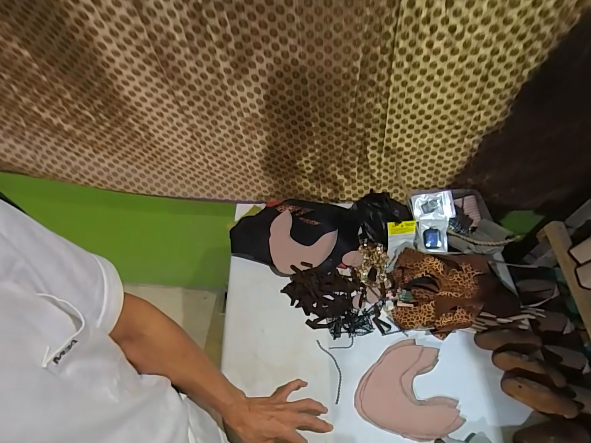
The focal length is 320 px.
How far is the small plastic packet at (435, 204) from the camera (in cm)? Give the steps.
Edges: (411, 205), (454, 205)
Actual size: about 10.9 cm
Size in the image = 454 - 411 = 43 px
Depth = focal length * actual size / size in the image = 320 * 10.9 / 43 = 81.1 cm
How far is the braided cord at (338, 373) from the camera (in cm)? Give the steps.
Edges: (318, 340), (337, 404)
Actual size: about 13.9 cm
Size in the image = sqrt((337 - 318)^2 + (404 - 340)^2) = 67 px
Depth = focal length * actual size / size in the image = 320 * 13.9 / 67 = 66.4 cm
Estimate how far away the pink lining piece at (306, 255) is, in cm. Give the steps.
Edges: (268, 242), (336, 242)
Actual size: about 16.6 cm
Size in the image = 336 - 268 = 68 px
Depth = focal length * actual size / size in the image = 320 * 16.6 / 68 = 78.1 cm
